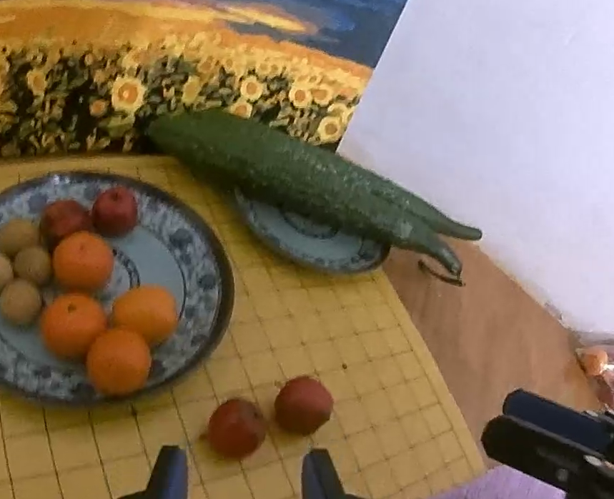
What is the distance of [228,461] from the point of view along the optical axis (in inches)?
8.15

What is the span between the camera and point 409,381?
0.305 metres

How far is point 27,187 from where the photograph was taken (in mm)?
250

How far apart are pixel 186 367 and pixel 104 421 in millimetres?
52

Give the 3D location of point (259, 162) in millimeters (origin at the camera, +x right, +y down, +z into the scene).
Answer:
(-33, -64, 317)

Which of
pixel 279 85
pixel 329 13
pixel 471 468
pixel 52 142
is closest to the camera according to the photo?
pixel 471 468

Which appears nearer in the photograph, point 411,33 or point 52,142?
point 52,142

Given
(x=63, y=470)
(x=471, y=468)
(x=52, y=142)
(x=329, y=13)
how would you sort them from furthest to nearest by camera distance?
(x=329, y=13)
(x=52, y=142)
(x=471, y=468)
(x=63, y=470)

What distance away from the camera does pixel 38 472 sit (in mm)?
158

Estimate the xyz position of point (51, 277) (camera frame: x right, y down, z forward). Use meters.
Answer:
(-0.143, 0.010, 0.217)

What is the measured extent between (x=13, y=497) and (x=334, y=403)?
0.194 meters

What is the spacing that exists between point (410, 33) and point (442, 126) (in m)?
0.102

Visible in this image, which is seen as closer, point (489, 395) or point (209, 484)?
point (209, 484)

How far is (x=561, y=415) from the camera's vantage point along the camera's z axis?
0.175 metres

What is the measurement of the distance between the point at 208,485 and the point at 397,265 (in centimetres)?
27.1

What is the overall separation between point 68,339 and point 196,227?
0.125 meters

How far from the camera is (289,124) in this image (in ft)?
1.333

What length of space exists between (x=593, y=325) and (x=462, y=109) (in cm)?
32.8

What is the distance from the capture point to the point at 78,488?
0.532ft

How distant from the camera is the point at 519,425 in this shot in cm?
15.4

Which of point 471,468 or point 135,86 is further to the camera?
point 135,86

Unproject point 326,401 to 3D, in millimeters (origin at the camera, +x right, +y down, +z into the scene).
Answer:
(12, 82, 229)

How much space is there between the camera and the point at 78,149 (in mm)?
321
